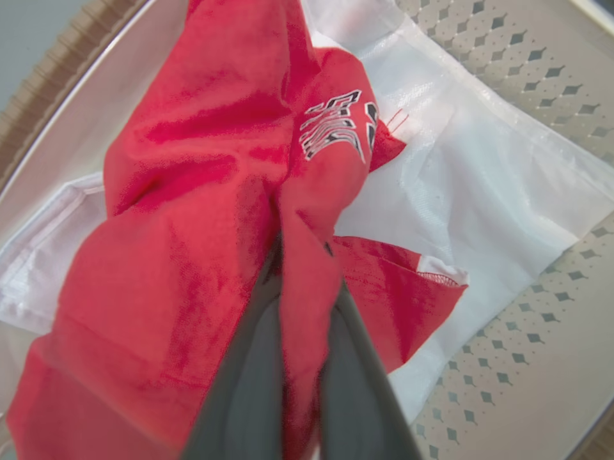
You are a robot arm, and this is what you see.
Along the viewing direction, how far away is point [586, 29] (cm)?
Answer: 13.4 centimeters
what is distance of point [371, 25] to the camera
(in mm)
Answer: 176 millimeters
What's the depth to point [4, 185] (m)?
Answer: 0.111 meters
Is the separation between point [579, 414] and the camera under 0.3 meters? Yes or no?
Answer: yes
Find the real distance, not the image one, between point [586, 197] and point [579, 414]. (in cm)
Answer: 11.5 centimeters
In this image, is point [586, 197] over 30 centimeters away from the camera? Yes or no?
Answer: no
